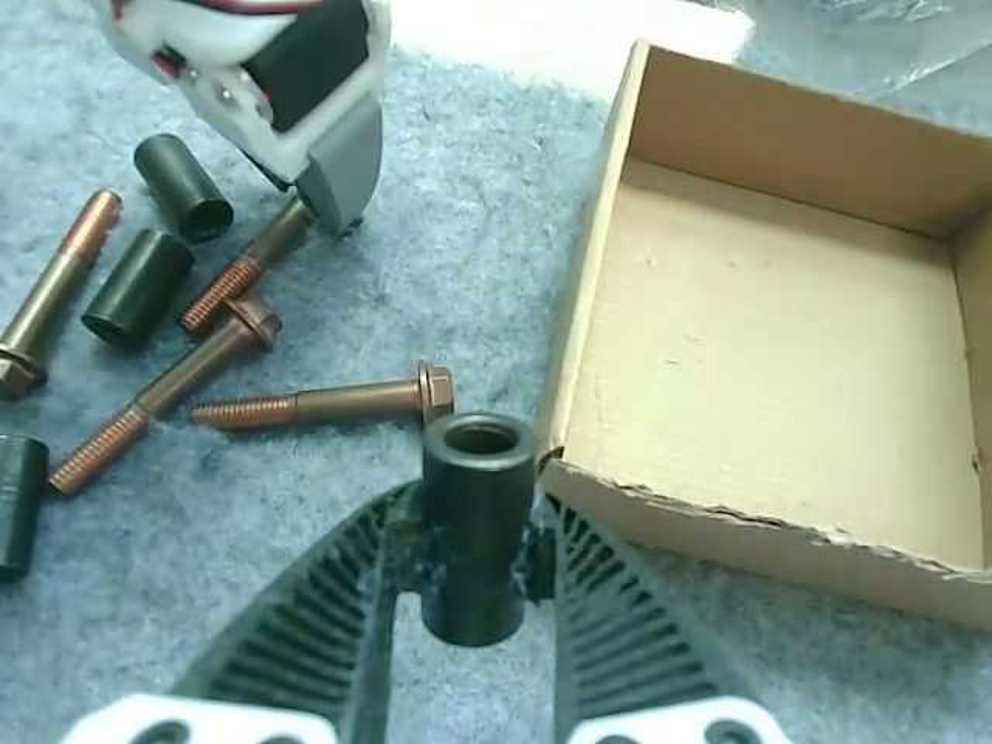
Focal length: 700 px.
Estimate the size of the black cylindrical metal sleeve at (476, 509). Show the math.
Actual span ≈ 3.9 cm
Edge pixels: (468, 645), (482, 413)
Span in pixels = √((482 − 468)² + (645 − 413)²) = 232 px
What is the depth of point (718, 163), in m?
0.27
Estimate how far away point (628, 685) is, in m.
0.08
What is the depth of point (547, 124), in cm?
28.0
